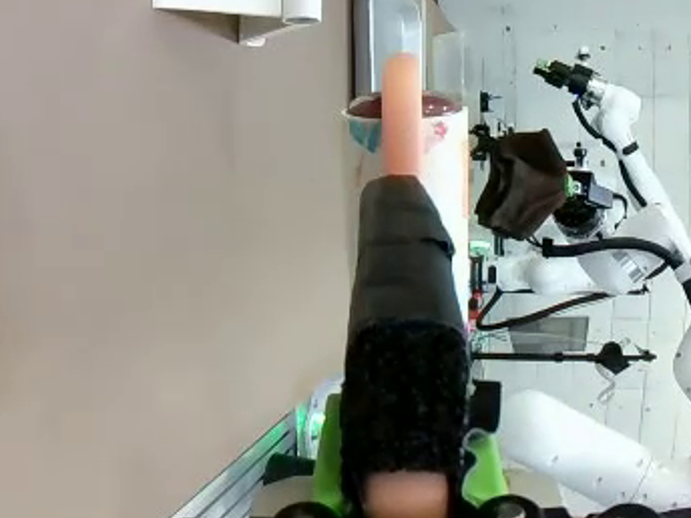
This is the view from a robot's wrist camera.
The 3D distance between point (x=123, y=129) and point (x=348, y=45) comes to 47.0 centimetres.
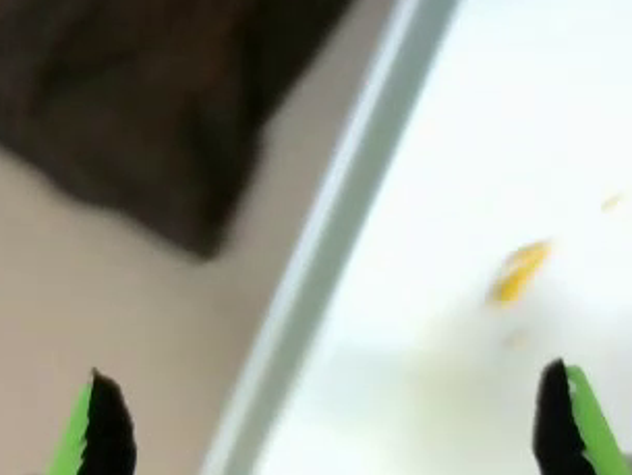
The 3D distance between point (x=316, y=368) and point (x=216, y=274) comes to 5.8 centimetres.
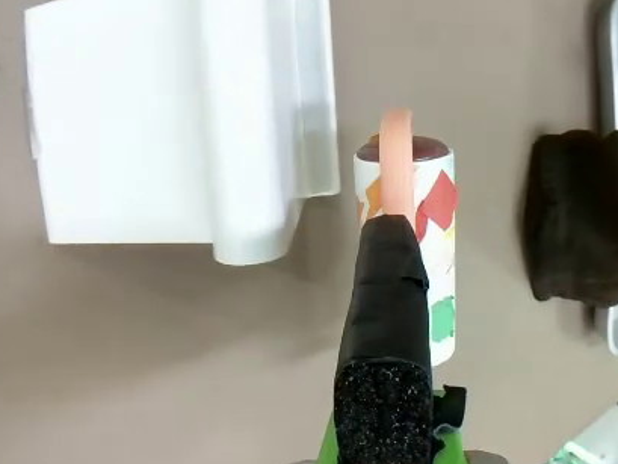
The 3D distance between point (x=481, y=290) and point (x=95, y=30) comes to 30.9 centimetres.
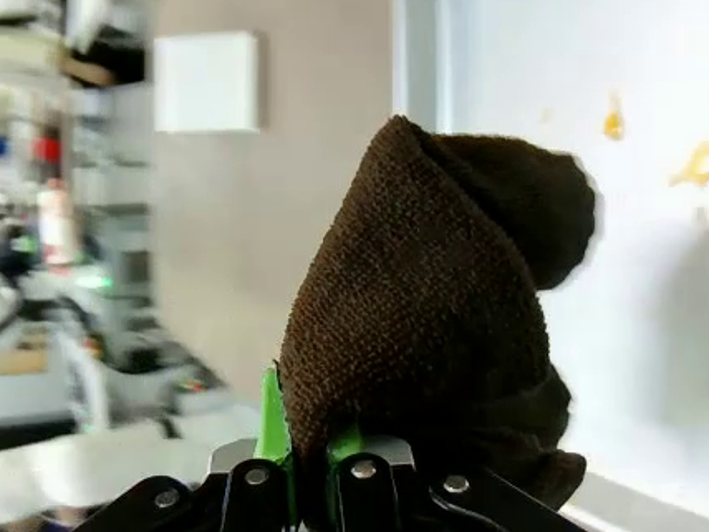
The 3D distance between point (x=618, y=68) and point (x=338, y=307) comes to 22.9 centimetres.
